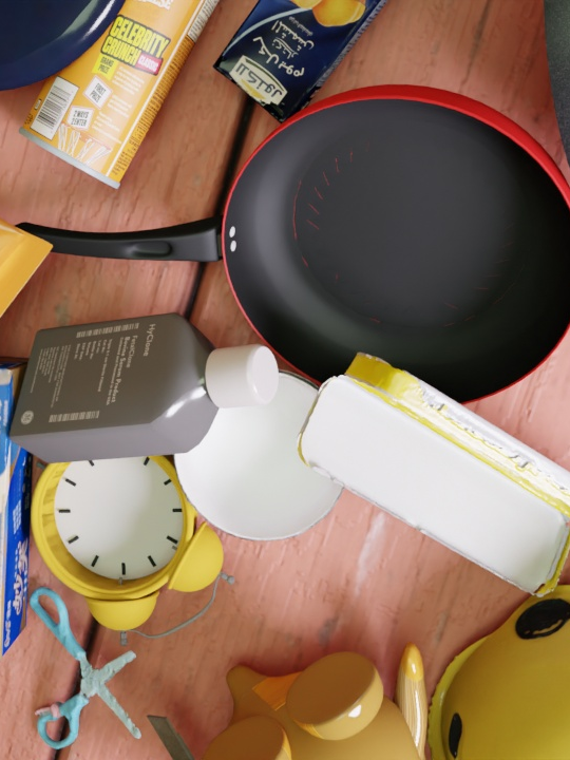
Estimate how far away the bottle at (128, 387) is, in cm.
61.2
